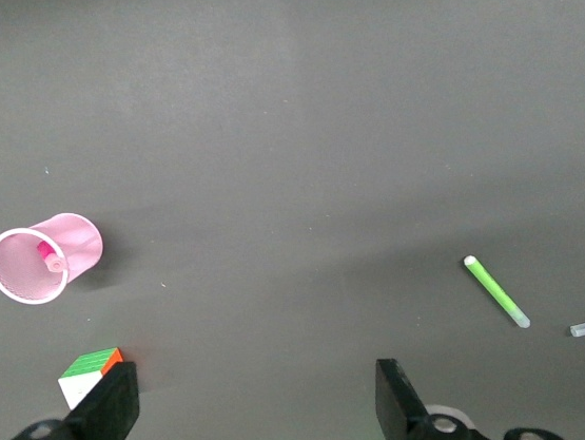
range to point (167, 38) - 481 millimetres
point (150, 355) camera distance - 582 millimetres
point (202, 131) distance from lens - 507 millimetres
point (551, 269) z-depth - 550 millimetres
